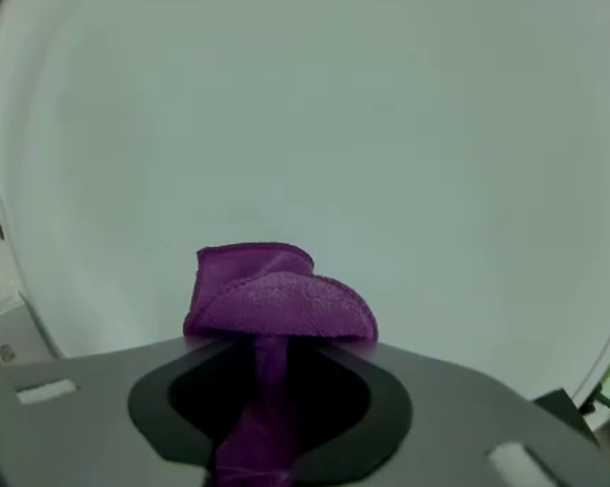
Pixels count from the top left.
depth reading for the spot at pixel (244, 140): 0.149 metres
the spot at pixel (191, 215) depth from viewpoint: 0.171 metres
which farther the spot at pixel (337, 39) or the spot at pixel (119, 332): the spot at pixel (119, 332)
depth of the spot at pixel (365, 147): 0.144 metres
